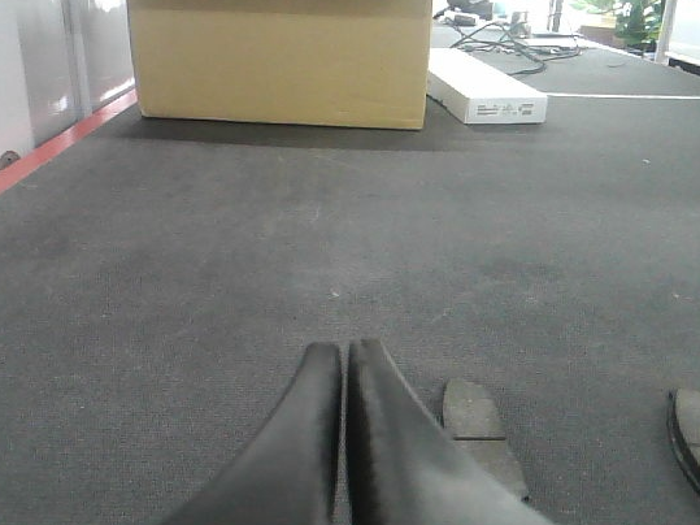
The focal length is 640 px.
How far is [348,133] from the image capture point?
965 mm

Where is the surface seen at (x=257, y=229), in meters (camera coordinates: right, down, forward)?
(-0.090, -0.032, 0.624)

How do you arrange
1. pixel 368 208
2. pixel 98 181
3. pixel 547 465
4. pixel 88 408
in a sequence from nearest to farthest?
pixel 547 465 < pixel 88 408 < pixel 368 208 < pixel 98 181

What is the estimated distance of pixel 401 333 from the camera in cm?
46.2

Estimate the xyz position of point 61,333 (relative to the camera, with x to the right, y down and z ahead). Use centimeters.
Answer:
(-20.0, 4.9, 44.9)

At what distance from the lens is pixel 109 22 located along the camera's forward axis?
3.728ft

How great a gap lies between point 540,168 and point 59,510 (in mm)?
691

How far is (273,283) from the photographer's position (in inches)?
20.58

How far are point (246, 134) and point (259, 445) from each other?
899 mm

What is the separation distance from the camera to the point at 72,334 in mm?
450

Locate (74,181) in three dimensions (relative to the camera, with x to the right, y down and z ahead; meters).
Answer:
(-0.318, -0.094, 0.737)

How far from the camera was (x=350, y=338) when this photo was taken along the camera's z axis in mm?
452

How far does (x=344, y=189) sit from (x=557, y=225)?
23.9 centimetres

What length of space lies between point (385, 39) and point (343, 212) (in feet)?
1.271

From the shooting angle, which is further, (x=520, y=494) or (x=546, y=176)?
(x=546, y=176)

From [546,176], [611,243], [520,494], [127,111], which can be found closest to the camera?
[520,494]

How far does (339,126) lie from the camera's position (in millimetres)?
998

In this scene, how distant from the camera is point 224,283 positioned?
0.520m

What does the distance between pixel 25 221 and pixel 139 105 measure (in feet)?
1.383

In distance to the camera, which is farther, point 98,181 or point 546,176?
point 546,176

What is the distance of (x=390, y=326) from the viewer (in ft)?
1.540

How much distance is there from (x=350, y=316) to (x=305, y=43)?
59.1cm

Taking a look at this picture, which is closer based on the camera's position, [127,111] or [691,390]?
[691,390]
